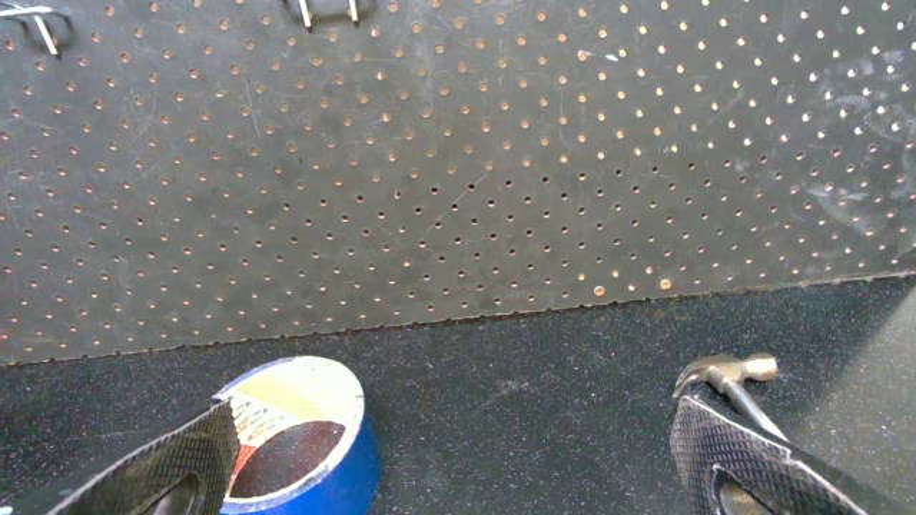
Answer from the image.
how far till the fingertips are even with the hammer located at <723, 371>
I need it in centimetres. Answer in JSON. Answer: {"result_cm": 14.1}
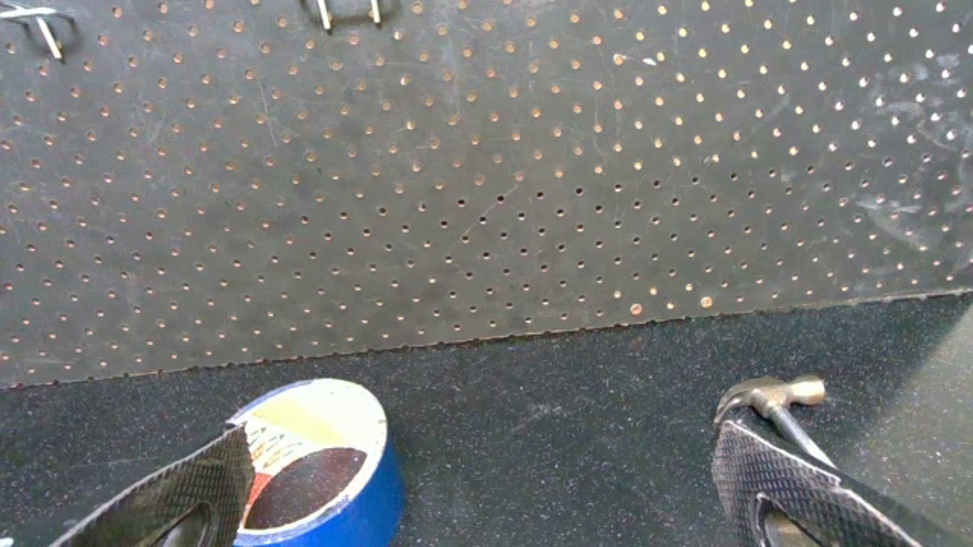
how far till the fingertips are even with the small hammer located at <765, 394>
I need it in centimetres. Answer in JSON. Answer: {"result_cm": 14.1}
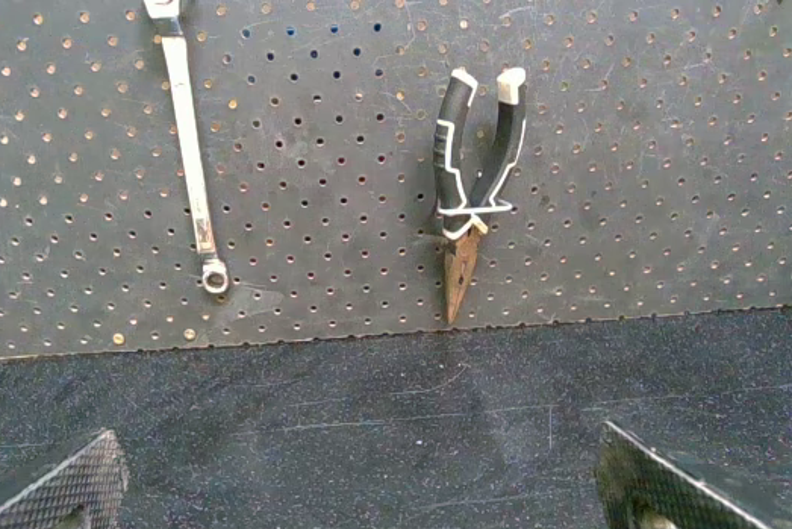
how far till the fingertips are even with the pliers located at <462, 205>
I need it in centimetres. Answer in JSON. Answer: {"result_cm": 22.6}
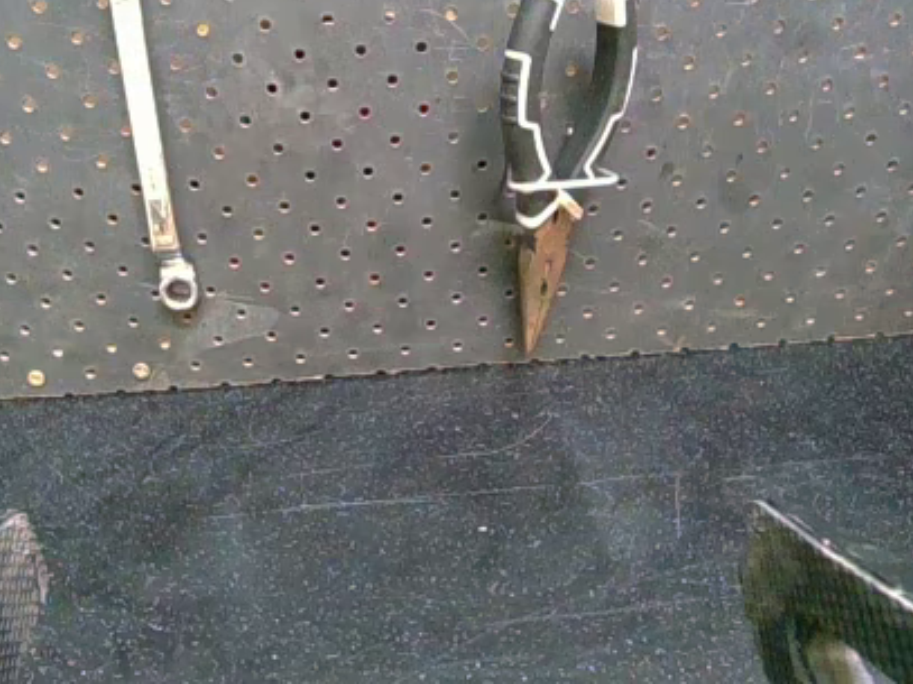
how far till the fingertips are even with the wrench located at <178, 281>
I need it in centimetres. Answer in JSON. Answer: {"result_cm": 23.5}
